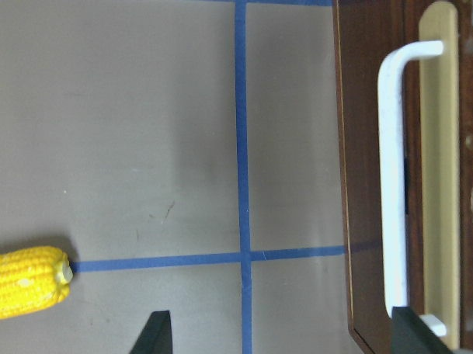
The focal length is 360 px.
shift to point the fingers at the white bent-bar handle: right: 63 millimeters; up: 91 millimeters
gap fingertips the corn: 221 millimeters
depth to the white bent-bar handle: 196 millimeters
